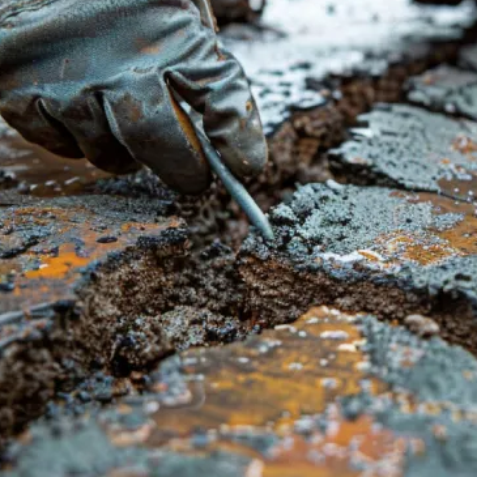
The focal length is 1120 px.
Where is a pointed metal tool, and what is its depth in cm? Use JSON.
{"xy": [226, 174], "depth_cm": 62.3}
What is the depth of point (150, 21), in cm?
60.2
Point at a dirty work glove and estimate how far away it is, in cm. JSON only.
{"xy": [105, 37], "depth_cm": 60.1}
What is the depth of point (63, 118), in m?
0.611
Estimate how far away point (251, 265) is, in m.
0.608
